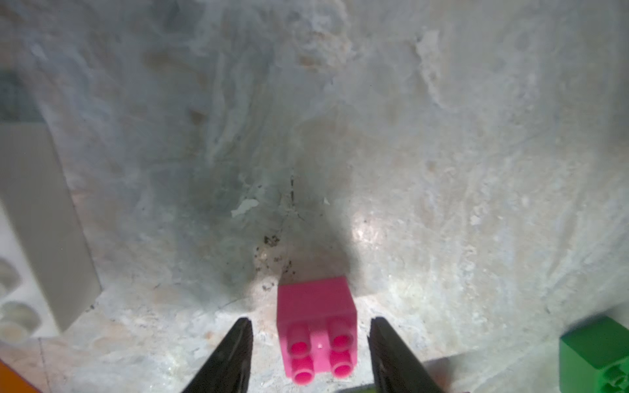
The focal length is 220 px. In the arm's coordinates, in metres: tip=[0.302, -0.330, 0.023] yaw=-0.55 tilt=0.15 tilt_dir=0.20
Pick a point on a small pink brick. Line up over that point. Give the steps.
Small pink brick: at (316, 327)
Going straight down, the gripper lands at: (311, 326)
Error right in the picture ≈ 0.002 m
Error up in the picture ≈ 0.002 m
Picture right, in the arm's axes = (cos(yaw), sin(yaw)) = (cos(-0.55), sin(-0.55)) = (0.853, -0.523)
Picture up, in the arm's axes = (-sin(yaw), cos(yaw)) = (0.523, 0.853)
Move = error right × picture right + error up × picture up = 0.002 × (0.853, -0.523) + 0.002 × (0.523, 0.853) = (0.003, 0.001) m
New position = tip + move = (0.302, -0.330) + (0.003, 0.001) = (0.305, -0.329) m
Distance to move = √(0.003² + 0.001²) = 0.003 m
Lined up to begin with (within 0.02 m)? 0.003 < 0.02, so yes
